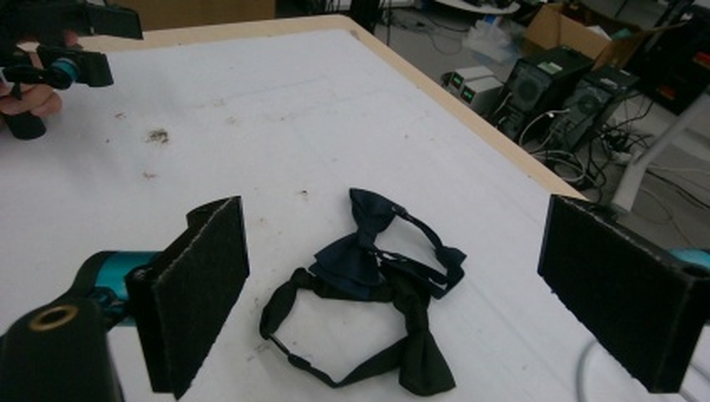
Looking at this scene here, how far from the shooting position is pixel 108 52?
0.439m

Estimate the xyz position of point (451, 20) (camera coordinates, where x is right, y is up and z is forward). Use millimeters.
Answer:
(690, 1287, 2581)

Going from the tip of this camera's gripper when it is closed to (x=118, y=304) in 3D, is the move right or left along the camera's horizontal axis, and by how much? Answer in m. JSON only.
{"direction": "left", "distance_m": 0.052}

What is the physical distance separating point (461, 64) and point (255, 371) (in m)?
2.222

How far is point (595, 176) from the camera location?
5.195 feet

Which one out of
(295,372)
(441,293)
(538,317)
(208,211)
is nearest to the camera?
(208,211)

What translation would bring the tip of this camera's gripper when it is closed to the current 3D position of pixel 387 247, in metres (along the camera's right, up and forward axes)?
(0.020, -0.031, 0.203)

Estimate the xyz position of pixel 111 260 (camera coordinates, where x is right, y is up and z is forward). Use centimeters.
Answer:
(-5.0, -1.2, 7.5)

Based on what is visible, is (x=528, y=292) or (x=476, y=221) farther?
(x=476, y=221)

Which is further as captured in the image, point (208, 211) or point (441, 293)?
point (441, 293)

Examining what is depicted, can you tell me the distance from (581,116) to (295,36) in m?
1.422

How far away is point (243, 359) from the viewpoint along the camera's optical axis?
0.764ft

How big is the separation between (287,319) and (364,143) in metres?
0.220

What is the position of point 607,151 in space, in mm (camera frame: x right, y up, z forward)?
(1221, 240, 1744)

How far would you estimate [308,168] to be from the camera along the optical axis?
0.364 meters

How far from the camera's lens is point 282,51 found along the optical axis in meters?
0.518

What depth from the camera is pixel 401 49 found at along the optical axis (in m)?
2.123

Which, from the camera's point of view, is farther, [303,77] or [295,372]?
[303,77]

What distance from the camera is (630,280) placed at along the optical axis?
0.070m

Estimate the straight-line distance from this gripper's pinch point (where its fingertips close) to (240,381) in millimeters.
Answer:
172

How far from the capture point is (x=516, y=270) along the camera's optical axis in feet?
1.059

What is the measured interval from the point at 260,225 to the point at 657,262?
27.8 cm

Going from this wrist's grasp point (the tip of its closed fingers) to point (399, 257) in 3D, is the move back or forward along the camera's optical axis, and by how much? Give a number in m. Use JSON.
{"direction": "forward", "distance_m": 0.162}

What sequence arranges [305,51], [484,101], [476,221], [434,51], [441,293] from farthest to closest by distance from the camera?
1. [434,51]
2. [484,101]
3. [305,51]
4. [476,221]
5. [441,293]

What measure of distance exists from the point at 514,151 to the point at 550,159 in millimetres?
1300

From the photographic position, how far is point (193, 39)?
1.695 feet

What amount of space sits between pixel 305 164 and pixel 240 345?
0.610ft
